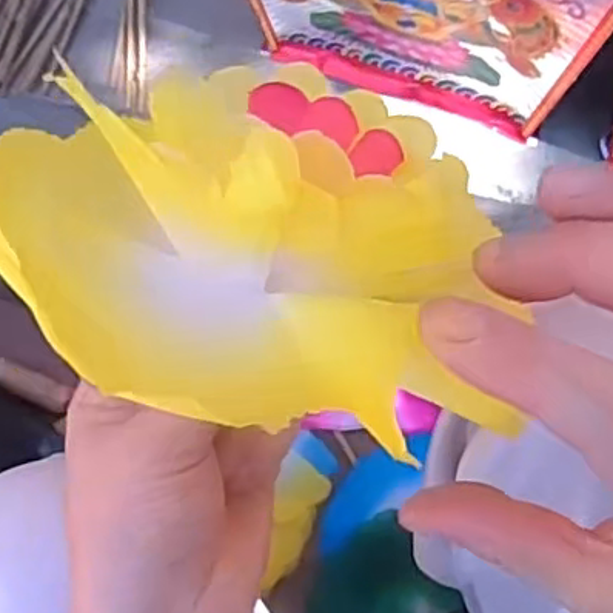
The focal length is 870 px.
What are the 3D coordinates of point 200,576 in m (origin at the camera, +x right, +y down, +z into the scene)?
(-0.031, 0.080, 0.255)

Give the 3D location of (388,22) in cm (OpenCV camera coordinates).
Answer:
(6.3, -21.5, 66.9)

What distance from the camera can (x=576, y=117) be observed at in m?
0.688

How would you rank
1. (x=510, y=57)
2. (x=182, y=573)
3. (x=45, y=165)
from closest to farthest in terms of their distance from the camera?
(x=182, y=573), (x=45, y=165), (x=510, y=57)

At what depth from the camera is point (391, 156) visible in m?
0.249

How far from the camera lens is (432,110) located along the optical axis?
73.2 cm

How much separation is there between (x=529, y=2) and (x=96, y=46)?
0.369m

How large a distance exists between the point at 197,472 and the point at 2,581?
5.89 inches

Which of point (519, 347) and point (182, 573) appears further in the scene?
point (182, 573)

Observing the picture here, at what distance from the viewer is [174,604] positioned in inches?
9.85

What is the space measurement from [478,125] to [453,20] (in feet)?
0.362

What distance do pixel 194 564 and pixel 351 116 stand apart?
0.453ft

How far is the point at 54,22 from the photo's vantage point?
2.491 feet

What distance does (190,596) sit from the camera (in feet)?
0.827

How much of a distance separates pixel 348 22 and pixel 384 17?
3.3 cm

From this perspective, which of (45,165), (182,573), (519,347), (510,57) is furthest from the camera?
(510,57)

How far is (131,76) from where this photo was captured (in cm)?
74.3

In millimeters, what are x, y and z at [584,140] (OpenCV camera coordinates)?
(223, -132, 696)

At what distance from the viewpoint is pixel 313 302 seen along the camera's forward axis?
237 mm

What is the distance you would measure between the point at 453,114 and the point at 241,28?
0.202 metres

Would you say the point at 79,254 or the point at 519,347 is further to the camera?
the point at 79,254

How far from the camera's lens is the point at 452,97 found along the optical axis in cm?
72.0

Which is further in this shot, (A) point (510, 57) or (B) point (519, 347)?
(A) point (510, 57)
